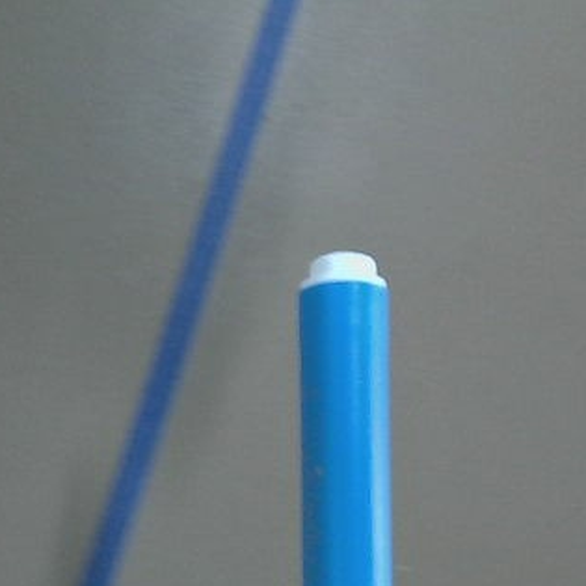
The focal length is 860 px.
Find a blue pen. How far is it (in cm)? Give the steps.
Pixel: (345, 294)
Opposite edges: (304, 556), (392, 555)
Apparent size = sqrt((392 - 304)^2 + (556 - 555)^2) = 88 px
Actual size ≈ 1.4 cm
Distance = focal length * actual size / apparent size = 860 * 1.4 / 88 = 13.7 cm
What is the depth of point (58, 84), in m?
0.266
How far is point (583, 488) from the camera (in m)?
0.313
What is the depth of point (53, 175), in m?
0.266
